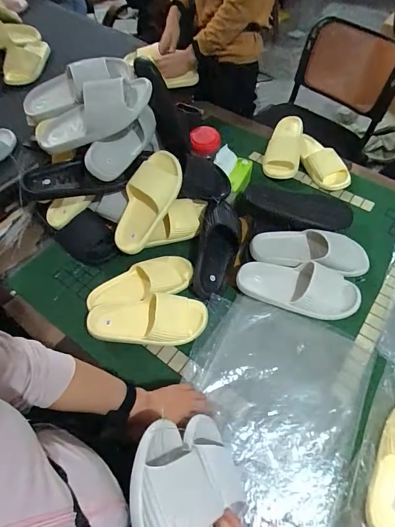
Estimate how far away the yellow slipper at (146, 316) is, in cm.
72.4
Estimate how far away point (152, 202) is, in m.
0.759
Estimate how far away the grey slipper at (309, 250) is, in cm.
81.3
